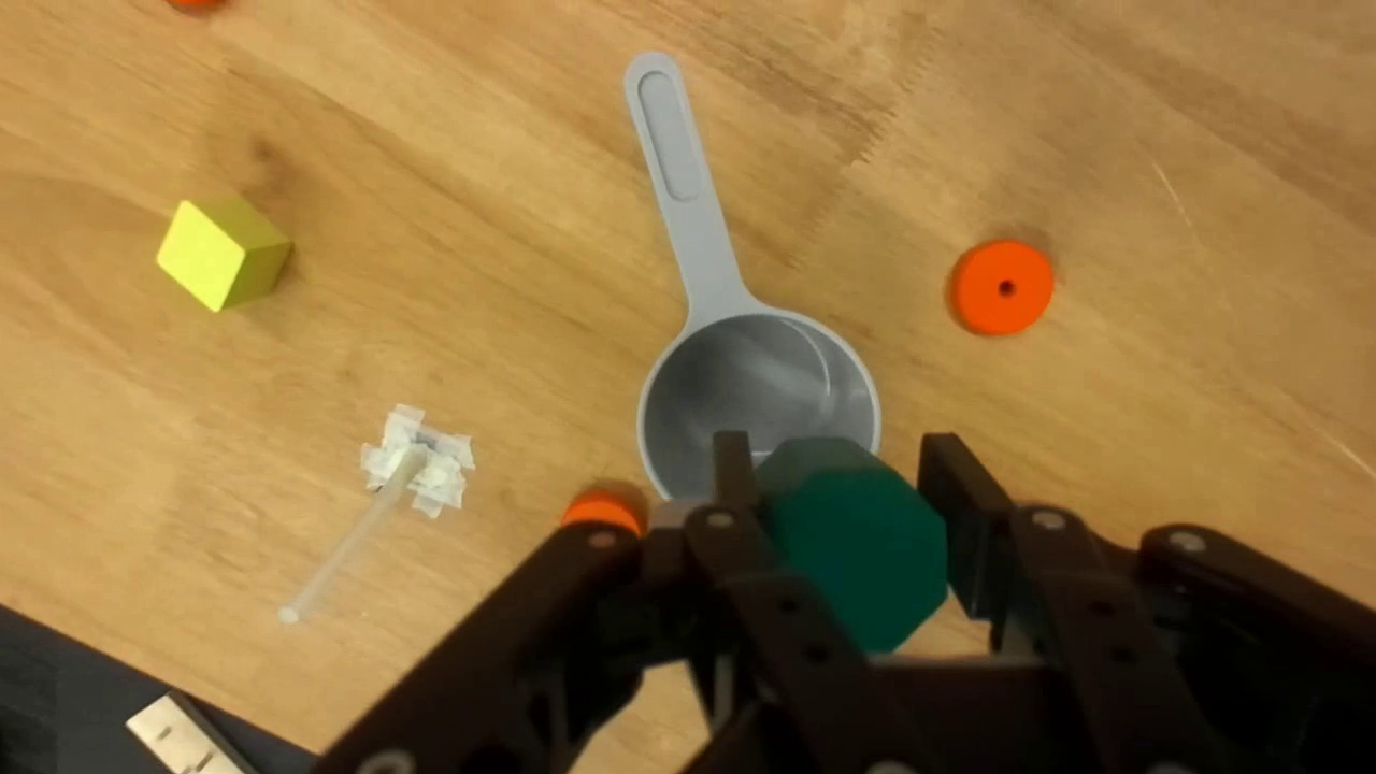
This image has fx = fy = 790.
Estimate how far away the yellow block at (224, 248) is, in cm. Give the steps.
Real size ≈ 4.2 cm
Opposite edges: (187, 292), (257, 210)
Size in the image = √((257 - 187)² + (292 - 210)²) = 108 px
Distance from the camera = focal length · real size / size in the image = 790 · 4.2 / 108 = 30.7 cm
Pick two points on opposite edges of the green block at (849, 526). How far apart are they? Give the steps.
Real size ≈ 4.7 cm
Opposite edges: (777, 449), (931, 615)
Size in the image = √((931 - 777)² + (615 - 449)²) = 226 px
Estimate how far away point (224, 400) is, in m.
0.347
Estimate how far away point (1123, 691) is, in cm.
8.1
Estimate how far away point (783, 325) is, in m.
0.313
